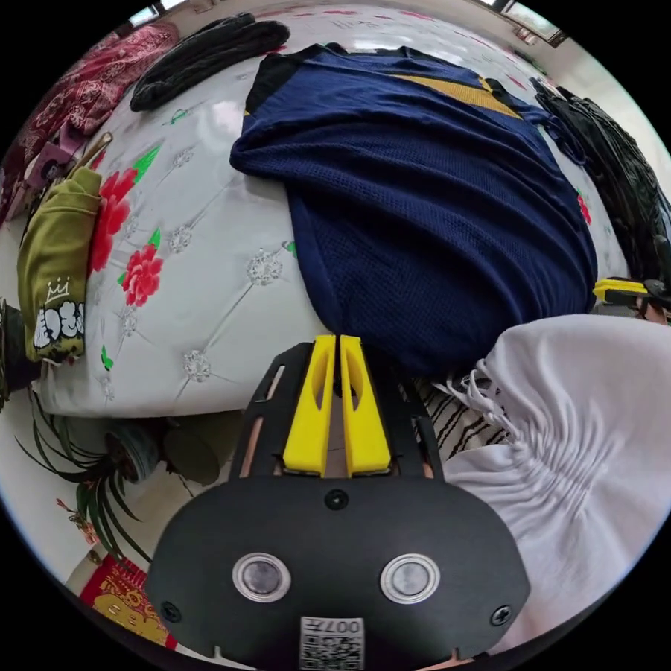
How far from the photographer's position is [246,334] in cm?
19.0

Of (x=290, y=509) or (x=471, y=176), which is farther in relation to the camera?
(x=471, y=176)

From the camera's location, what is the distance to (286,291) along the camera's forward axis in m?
0.19

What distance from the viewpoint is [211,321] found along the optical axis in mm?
188

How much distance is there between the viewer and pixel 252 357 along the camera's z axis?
192 millimetres

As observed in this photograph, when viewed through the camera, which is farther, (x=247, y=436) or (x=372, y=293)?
(x=372, y=293)

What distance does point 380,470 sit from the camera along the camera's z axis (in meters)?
0.06

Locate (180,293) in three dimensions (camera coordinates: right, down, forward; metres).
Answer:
(-0.169, -0.045, 0.189)

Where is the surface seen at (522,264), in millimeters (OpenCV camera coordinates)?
(217, -84, 175)

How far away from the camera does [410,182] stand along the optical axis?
179mm

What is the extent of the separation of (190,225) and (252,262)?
0.10m

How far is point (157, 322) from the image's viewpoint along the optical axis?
0.19m

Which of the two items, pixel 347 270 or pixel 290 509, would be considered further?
pixel 347 270

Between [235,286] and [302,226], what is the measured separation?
8.7 centimetres

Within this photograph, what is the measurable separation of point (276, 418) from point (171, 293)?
21.3cm

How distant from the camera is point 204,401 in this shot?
20.2 centimetres

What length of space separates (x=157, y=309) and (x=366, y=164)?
0.920 ft

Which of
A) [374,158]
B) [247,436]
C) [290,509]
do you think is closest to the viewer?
[290,509]

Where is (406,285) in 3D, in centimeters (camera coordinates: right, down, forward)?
(6.3, -4.5, 17.9)

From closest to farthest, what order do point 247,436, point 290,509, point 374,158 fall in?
point 290,509
point 247,436
point 374,158

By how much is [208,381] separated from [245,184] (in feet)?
0.72

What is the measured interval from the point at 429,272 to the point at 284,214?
0.506ft

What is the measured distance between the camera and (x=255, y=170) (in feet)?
0.56
